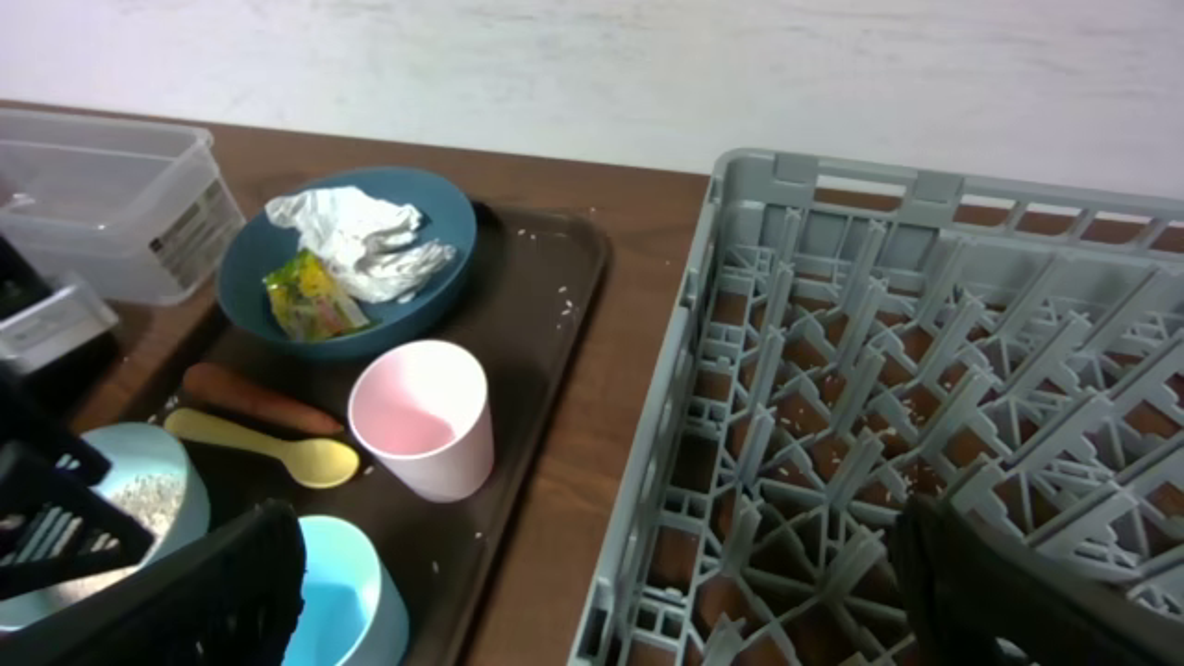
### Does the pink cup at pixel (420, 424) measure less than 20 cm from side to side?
Yes.

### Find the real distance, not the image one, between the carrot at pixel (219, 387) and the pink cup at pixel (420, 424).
About 16.0 cm.

